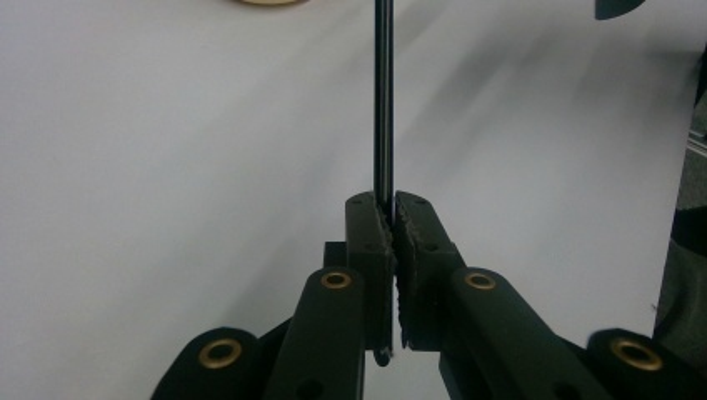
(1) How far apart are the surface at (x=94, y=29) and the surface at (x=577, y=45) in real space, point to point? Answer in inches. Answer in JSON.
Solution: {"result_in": 13.6}
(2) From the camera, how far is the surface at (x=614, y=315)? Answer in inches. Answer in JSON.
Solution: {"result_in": 7.0}
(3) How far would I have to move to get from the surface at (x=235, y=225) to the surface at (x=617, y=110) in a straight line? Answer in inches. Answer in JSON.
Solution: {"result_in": 10.2}
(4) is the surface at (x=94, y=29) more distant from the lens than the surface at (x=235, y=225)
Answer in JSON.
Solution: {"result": true}
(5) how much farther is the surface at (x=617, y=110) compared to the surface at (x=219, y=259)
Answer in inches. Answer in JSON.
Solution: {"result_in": 2.9}
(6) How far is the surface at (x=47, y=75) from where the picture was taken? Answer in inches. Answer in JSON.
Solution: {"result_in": 8.5}
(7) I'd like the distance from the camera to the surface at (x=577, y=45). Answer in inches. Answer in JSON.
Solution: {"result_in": 10.8}
